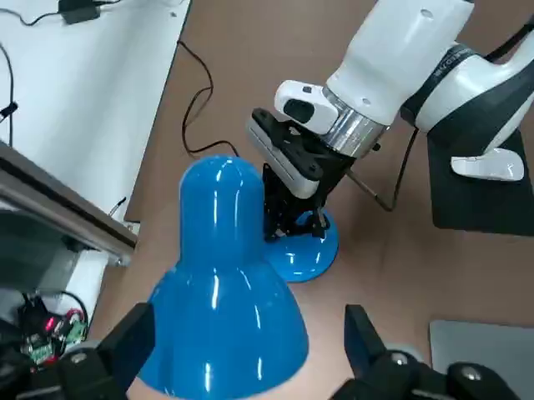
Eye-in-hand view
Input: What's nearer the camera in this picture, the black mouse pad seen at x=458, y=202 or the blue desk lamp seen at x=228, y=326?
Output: the blue desk lamp
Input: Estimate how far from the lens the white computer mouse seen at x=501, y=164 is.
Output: ~0.531 m
